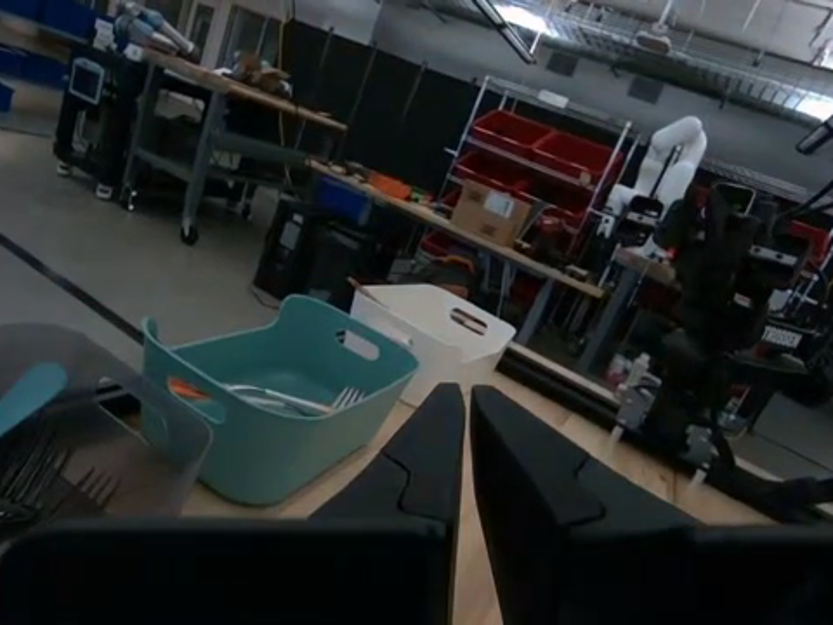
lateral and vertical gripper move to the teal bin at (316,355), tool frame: left: 10.9cm, then down: 15.5cm
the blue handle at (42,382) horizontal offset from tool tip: left: 21.8cm
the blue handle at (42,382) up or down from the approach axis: down
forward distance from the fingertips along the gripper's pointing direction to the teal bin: 38.2cm
